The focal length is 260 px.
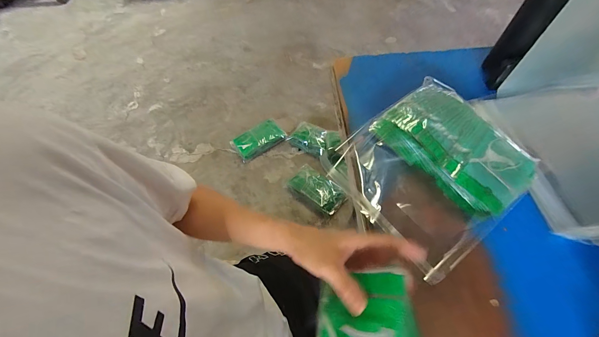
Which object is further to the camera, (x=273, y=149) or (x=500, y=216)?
(x=273, y=149)

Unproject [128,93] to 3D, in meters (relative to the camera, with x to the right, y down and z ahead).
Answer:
(-1.176, -0.512, 1.811)

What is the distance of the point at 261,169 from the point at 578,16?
1.22m

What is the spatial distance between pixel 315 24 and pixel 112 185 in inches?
79.46

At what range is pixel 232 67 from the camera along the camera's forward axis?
71.48 inches

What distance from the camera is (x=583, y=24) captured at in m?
0.48

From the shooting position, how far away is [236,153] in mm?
1464

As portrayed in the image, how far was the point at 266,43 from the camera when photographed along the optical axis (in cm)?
195.0

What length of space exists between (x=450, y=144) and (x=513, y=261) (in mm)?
220

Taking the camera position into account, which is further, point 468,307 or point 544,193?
point 544,193

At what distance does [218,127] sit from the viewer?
5.256 feet

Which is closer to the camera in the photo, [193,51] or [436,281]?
[436,281]

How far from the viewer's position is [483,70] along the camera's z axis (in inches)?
25.05

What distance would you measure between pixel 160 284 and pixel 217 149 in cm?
128.6

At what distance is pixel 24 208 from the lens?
0.18 meters

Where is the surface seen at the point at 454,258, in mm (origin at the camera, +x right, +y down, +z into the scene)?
(242, 140, 411)

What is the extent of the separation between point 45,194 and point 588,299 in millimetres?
674

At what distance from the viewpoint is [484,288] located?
397 mm

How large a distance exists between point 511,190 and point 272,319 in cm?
47.3

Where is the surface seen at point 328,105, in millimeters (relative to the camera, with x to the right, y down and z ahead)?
(180, -396, 1660)

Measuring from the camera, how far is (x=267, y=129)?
1.49 meters

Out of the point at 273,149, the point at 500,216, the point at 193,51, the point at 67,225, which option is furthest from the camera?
the point at 193,51

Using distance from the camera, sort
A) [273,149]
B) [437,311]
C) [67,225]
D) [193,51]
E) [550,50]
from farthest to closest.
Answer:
1. [193,51]
2. [273,149]
3. [550,50]
4. [437,311]
5. [67,225]
